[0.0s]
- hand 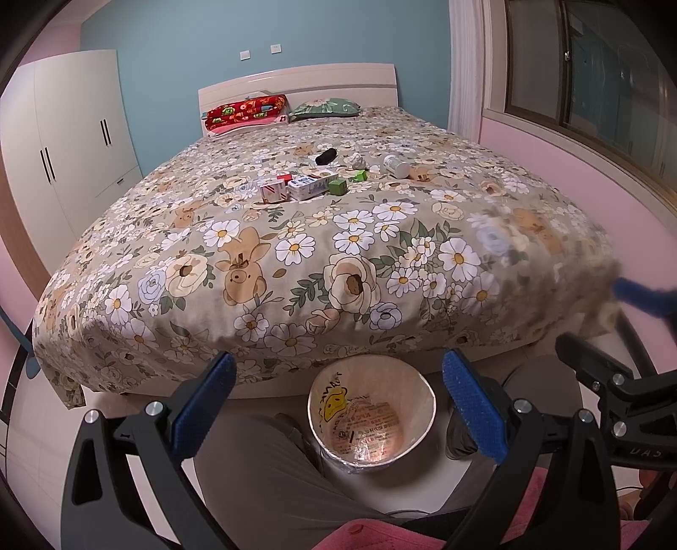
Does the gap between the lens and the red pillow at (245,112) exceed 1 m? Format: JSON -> {"answer": true}
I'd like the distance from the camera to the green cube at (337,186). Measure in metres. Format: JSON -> {"answer_m": 0.559}
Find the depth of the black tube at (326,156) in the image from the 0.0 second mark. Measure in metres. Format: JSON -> {"answer_m": 0.758}
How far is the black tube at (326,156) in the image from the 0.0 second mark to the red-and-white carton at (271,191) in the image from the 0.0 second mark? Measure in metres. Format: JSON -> {"answer_m": 0.307}
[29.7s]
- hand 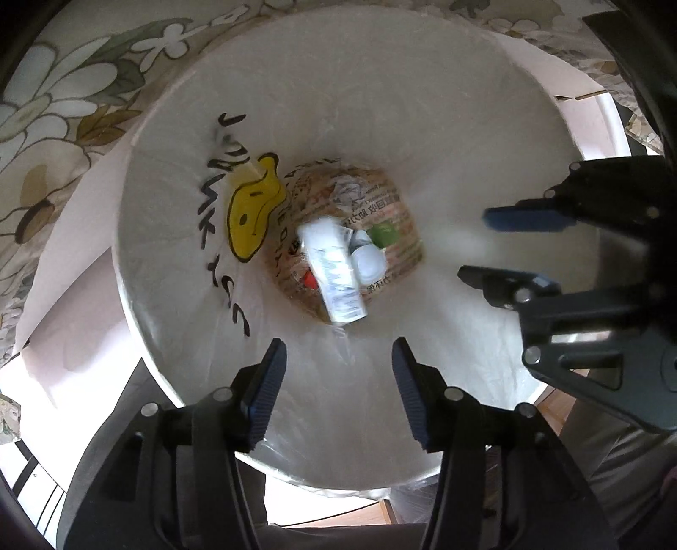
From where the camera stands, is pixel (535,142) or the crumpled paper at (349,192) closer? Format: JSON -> {"answer": "pixel (535,142)"}
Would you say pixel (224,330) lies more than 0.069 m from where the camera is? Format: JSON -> {"answer": true}
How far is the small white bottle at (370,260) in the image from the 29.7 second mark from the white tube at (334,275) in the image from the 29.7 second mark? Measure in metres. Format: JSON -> {"answer_m": 0.061}
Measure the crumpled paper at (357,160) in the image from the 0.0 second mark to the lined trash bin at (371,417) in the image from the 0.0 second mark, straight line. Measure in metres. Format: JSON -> {"answer_m": 0.741}
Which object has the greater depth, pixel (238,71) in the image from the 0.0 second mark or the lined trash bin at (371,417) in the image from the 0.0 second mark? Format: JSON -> {"answer": "pixel (238,71) in the image from the 0.0 second mark"}
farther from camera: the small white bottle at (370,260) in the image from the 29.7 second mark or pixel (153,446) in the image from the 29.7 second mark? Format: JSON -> {"answer": "small white bottle at (370,260) in the image from the 29.7 second mark"}
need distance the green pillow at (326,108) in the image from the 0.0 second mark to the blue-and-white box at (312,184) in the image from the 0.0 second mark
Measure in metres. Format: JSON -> {"answer_m": 1.530}
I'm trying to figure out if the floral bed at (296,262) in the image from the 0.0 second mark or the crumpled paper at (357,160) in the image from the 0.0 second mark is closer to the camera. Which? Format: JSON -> {"answer": "floral bed"}
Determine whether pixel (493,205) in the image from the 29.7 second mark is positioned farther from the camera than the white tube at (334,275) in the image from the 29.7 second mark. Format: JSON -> {"answer": false}
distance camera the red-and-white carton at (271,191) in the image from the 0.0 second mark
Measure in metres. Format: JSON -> {"answer_m": 0.547}
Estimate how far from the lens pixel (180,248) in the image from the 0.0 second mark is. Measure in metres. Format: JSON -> {"answer_m": 0.438}
